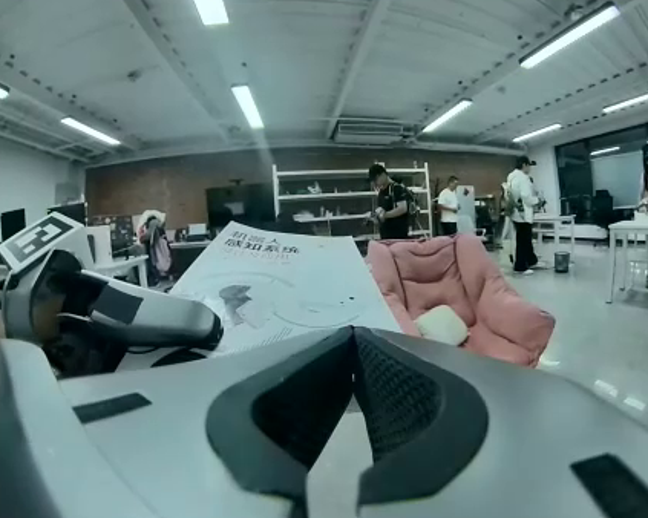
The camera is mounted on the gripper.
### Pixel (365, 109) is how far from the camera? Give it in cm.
312.7

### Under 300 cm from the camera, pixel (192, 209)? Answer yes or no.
No

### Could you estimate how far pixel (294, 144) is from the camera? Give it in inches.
153.3

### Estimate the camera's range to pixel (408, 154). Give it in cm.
390.8

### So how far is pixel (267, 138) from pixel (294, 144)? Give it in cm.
53.1

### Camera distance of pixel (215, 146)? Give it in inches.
150.4

